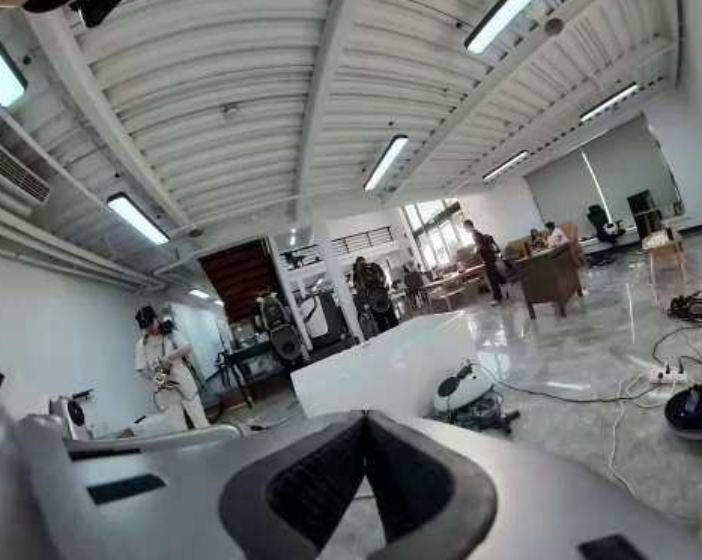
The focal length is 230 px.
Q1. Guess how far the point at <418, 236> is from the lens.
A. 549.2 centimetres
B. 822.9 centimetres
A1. A

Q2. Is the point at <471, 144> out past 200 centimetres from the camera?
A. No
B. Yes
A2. B

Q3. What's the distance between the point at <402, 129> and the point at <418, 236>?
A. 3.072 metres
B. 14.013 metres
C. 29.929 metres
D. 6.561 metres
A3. A

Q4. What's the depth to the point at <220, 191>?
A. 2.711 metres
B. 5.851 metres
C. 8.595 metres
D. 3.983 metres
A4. A

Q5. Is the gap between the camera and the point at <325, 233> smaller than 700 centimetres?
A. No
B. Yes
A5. B

